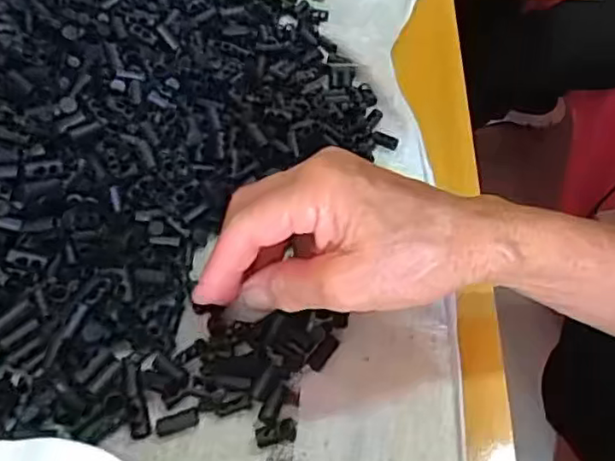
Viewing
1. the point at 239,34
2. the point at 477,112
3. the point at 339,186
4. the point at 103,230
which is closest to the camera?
the point at 339,186

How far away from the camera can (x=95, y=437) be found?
32.9 centimetres

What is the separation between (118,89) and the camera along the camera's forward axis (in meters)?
0.413

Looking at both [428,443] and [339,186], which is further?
[428,443]

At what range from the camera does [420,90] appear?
68.2 cm

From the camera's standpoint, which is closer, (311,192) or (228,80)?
(311,192)

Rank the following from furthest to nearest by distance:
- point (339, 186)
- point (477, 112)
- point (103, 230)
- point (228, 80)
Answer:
point (477, 112), point (228, 80), point (103, 230), point (339, 186)

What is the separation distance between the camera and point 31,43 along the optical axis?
40.6 centimetres

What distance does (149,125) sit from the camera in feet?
1.316

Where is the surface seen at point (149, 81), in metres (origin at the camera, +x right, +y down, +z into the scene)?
(-0.096, -0.096, 0.414)

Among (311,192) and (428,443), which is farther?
(428,443)

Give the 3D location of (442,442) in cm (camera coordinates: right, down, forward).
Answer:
(6.8, 10.3, 30.8)

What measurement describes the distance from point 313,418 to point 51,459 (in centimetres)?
11.3

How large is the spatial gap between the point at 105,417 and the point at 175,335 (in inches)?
1.92

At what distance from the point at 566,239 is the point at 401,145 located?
17.0 centimetres

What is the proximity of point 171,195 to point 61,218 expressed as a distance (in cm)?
5.7

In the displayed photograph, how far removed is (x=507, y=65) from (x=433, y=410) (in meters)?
0.443

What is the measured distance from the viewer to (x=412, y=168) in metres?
0.423

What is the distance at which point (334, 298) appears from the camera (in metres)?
0.275

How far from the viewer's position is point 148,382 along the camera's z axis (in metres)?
0.338

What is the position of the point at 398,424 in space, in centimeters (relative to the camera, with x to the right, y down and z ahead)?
(4.8, 9.6, 31.7)

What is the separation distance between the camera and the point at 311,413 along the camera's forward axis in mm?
326
